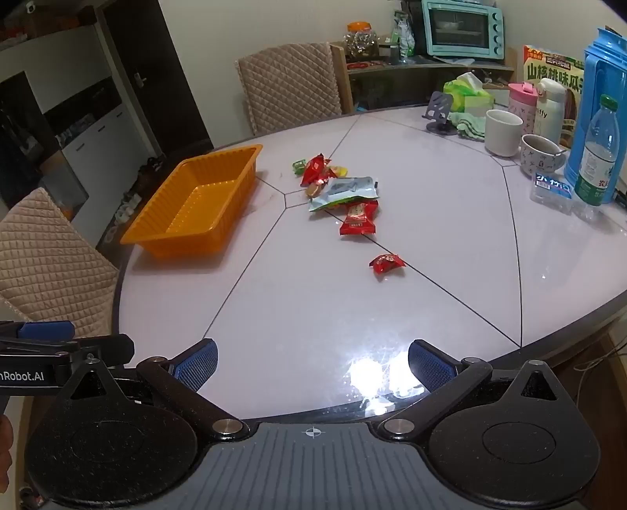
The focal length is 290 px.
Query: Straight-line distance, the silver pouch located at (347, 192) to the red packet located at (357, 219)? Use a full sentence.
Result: Measured in 3D, the distance from the silver pouch located at (347, 192) to the red packet located at (357, 219) is 7.0 centimetres.
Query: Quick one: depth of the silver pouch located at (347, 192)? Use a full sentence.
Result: By my estimate, the silver pouch located at (347, 192) is 45.3 centimetres from the camera.
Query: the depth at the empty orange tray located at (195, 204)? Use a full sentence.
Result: From the lens, the empty orange tray located at (195, 204) is about 58.2 centimetres away.
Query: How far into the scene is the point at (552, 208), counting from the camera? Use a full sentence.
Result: Measured from the camera, the point at (552, 208) is 38.0 centimetres away.
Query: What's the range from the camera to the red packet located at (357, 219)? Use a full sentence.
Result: The red packet located at (357, 219) is at a depth of 40.7 centimetres.
